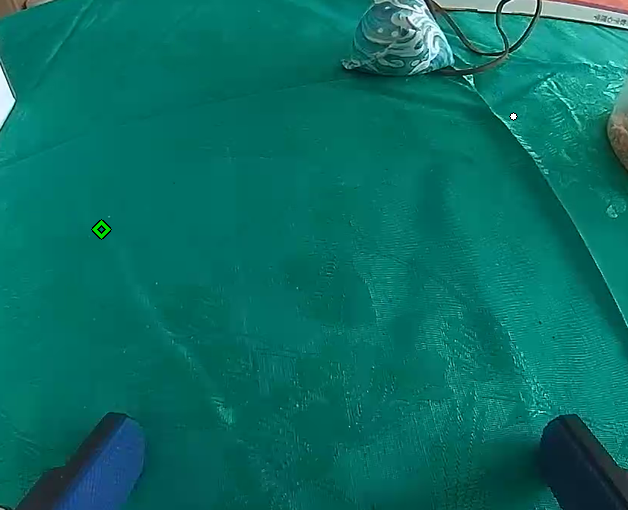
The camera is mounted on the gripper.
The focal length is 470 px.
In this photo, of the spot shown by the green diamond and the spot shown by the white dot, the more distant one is the spot shown by the white dot.
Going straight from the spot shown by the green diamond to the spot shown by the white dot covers 17.7 cm.
